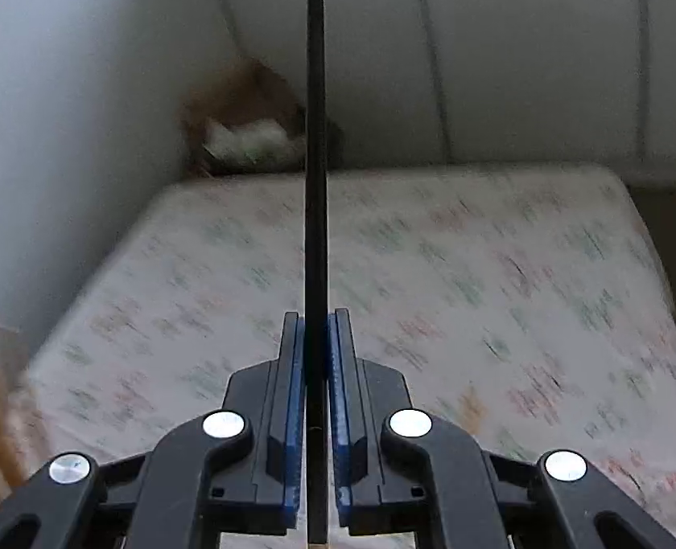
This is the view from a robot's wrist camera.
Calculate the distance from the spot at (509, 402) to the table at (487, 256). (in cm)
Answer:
15.2 cm or so.
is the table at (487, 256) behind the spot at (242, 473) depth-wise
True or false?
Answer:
true
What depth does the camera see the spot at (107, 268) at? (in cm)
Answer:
The camera is 56.3 cm from the spot at (107, 268).
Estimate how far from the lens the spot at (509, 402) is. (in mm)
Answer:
Maybe 331 mm.
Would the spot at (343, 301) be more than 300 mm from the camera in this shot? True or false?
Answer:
true
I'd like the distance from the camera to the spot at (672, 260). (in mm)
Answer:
745 mm or so.
